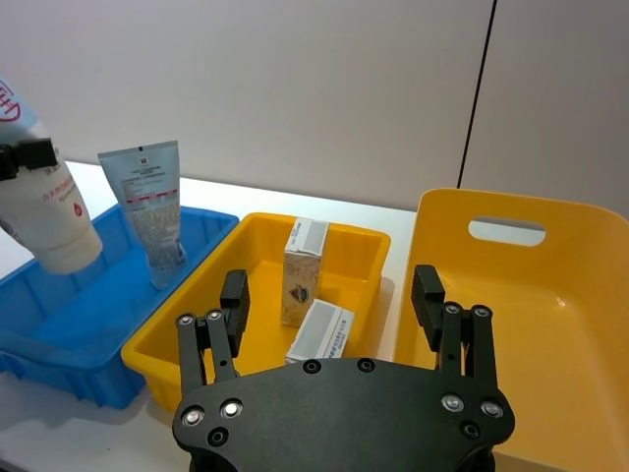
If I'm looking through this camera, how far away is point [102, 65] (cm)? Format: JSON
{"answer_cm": 66.2}
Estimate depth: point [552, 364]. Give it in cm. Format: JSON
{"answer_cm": 35.8}
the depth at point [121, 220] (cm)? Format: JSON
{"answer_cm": 48.7}
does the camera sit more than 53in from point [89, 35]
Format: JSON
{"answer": false}
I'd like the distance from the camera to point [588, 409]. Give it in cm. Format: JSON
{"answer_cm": 32.0}
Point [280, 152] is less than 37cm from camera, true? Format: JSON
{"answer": false}
